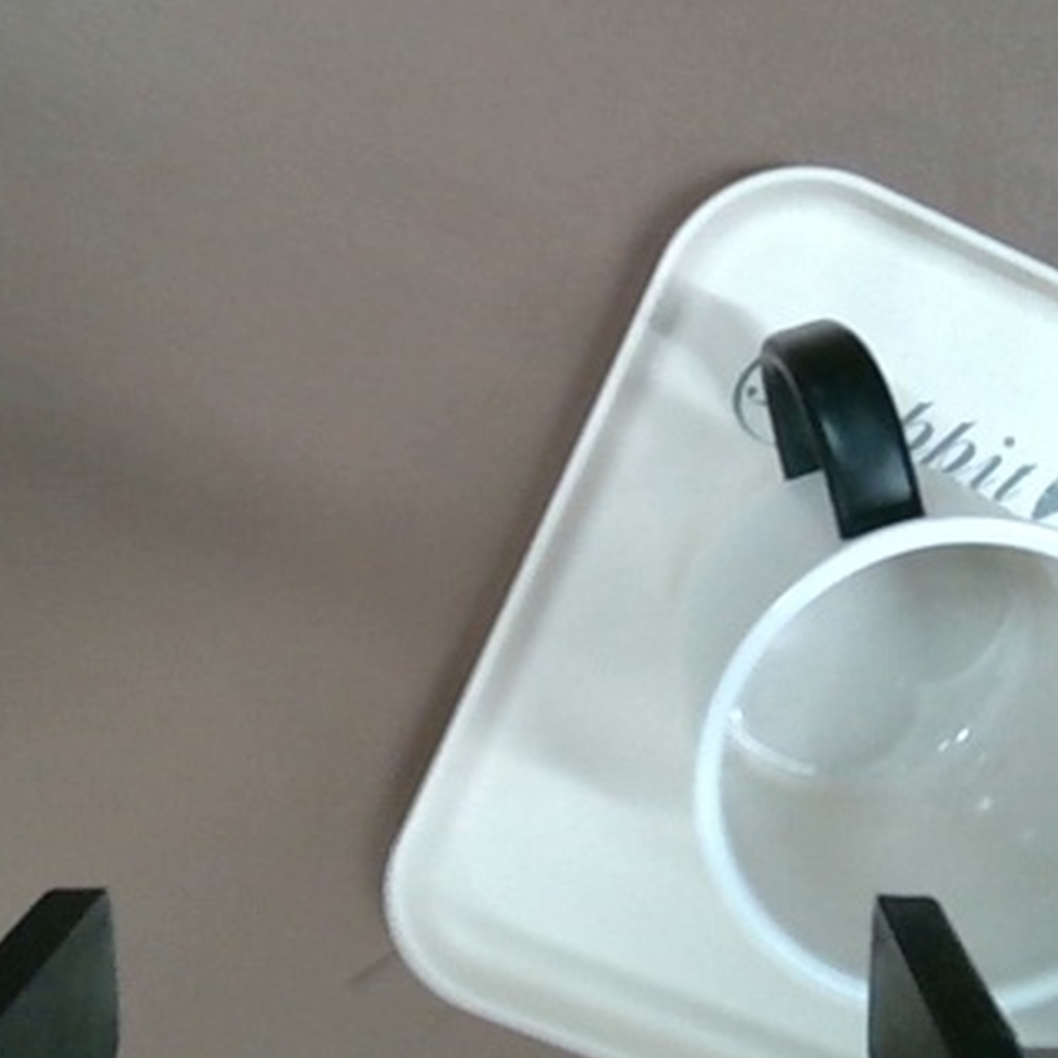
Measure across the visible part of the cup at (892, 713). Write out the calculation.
Physical size ≈ 8.8 cm
Opposite edges: (730, 907), (1051, 525)
Apparent size = √((1051 - 730)² + (907 - 525)²) = 499 px
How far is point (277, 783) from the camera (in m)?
0.319
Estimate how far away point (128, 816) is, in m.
0.320
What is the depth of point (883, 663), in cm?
31.1
